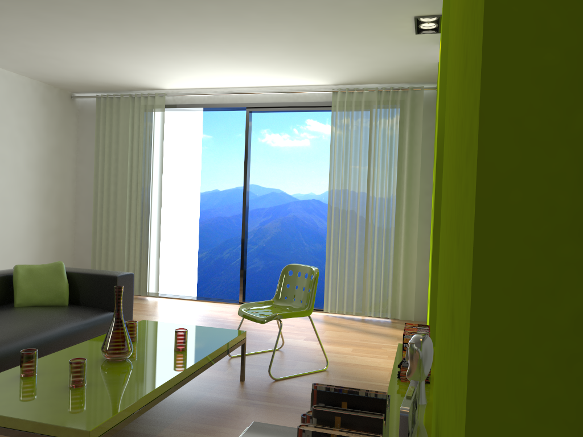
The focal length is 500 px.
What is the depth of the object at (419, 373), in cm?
221.8
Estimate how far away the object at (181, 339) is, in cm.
298.3
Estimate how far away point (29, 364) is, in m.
2.42
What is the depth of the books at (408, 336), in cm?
292.9
